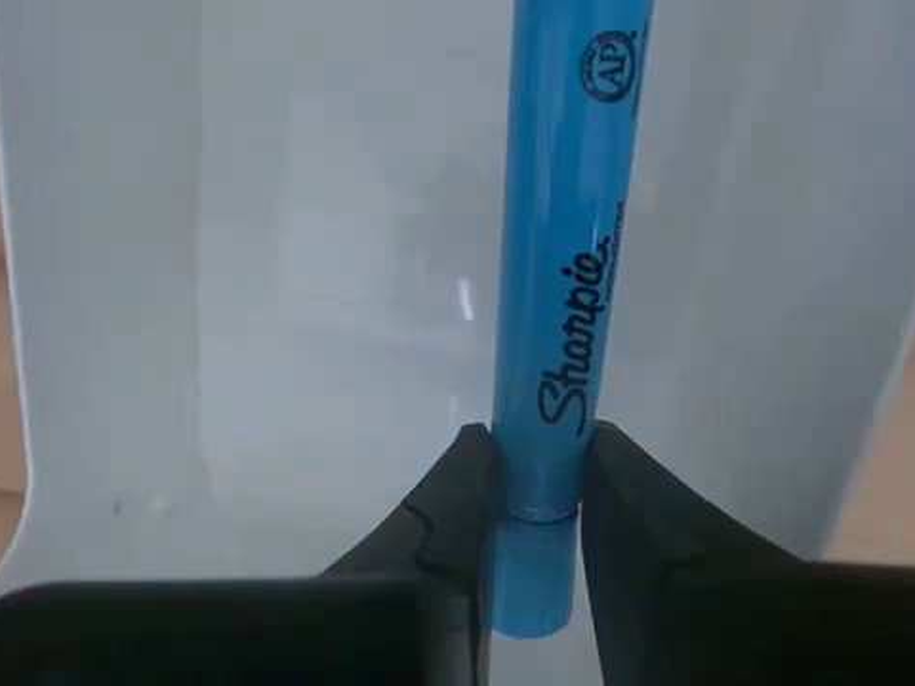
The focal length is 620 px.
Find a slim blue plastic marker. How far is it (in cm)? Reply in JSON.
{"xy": [580, 37], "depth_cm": 9.6}
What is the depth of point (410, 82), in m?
0.144
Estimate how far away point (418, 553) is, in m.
0.063
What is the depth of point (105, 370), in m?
0.140
